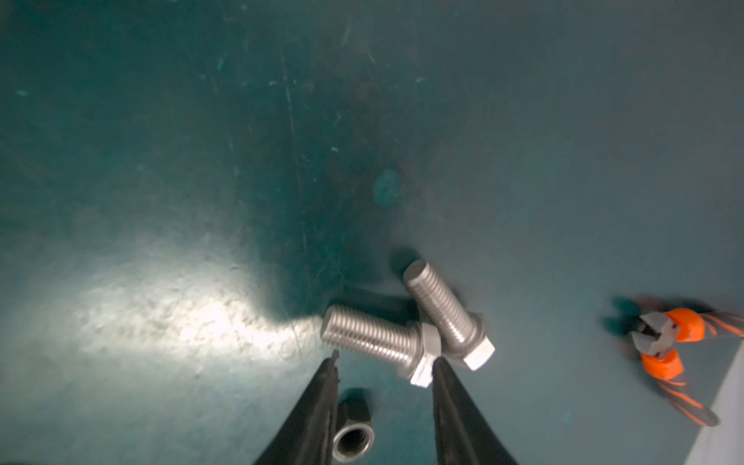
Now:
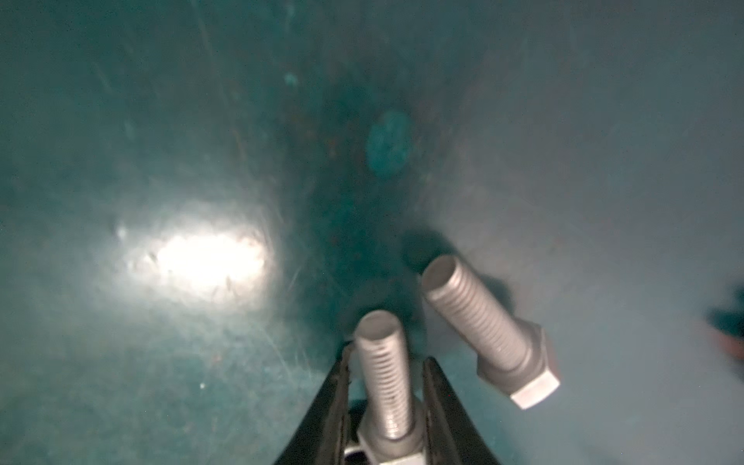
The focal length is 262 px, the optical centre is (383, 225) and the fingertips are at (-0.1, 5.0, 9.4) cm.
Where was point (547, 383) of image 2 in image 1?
[487, 349]
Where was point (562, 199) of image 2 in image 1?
[487, 227]
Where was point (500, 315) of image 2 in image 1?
[454, 300]
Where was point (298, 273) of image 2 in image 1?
[321, 272]
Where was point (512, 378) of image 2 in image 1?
[464, 347]
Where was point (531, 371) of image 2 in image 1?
[476, 341]
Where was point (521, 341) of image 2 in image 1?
[469, 321]
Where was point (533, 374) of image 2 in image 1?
[477, 343]
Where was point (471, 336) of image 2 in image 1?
[435, 314]
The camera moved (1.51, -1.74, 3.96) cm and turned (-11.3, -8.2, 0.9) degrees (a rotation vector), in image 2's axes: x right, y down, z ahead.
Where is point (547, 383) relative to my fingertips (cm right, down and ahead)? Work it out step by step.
In image 1: (487, 349)
Lens distortion: small
Without the rotation = (487, 349) rotated by (11.3, 8.2, -0.9) degrees = (526, 295)
Disparity in y = 295 − 383 = -88 px
Pixels from centre = 295 − 225 = 70 px
Depth = (focal length × move down − pixels from centre × move ahead) / disparity = (262 × (-1.74) − 70 × 3.96) / (-88) = (-455.88 − 277.2) / (-88) = -733.08 / (-88) = 8.3 cm
Right of the camera ≈ 5.2 cm
Down from the camera ≈ 4.7 cm
From the fingertips = (right, down, depth) − fingertips = (5.2, 4.7, 8.3) − (-0.1, 5.0, 9.4) = (5.3, -0.3, -1.1) cm
Between the fingers? no
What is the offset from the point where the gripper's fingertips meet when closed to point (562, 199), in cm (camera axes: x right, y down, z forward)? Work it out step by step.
In image 1: (487, 227)
Lens distortion: small, but non-square pixels can throw off triangulation
Depth ≈ 8.3 cm
Right of the camera = (x − centre x) × depth / focal length = (562 − 383) × 8.3 / 262 = 5.7 cm
Down from the camera = (y − centre y) × depth / focal length = (199 − 225) × 8.3 / 262 = -0.8 cm
From the fingertips = (right, down, depth) − fingertips = (5.7, -0.8, 8.3) − (-0.1, 5.0, 9.4) = (5.8, -5.8, -1.1) cm
Between the fingers? no
